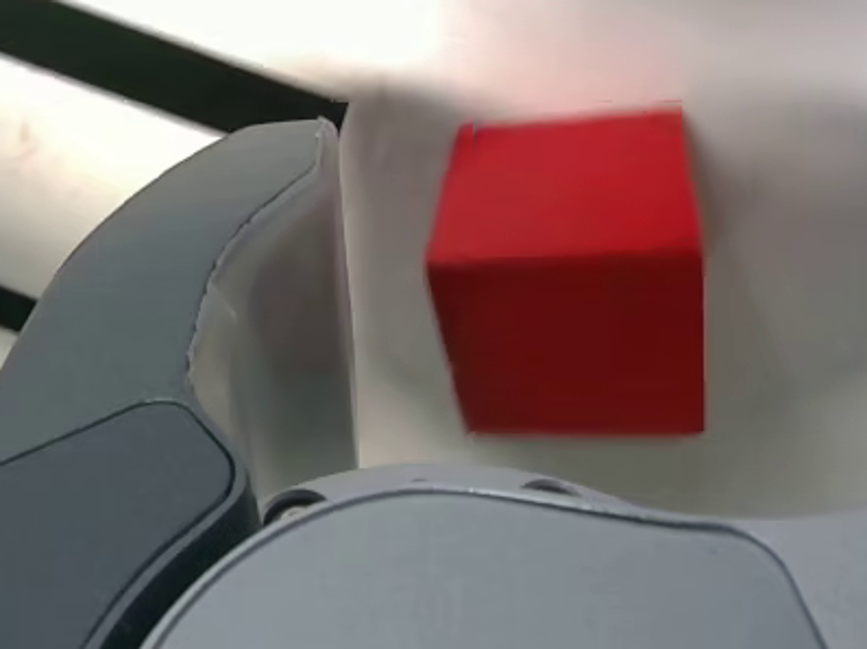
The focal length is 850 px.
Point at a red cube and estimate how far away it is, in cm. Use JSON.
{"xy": [563, 260], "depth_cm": 12.3}
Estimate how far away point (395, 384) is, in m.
0.20
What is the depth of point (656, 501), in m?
0.21
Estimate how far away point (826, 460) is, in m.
0.18
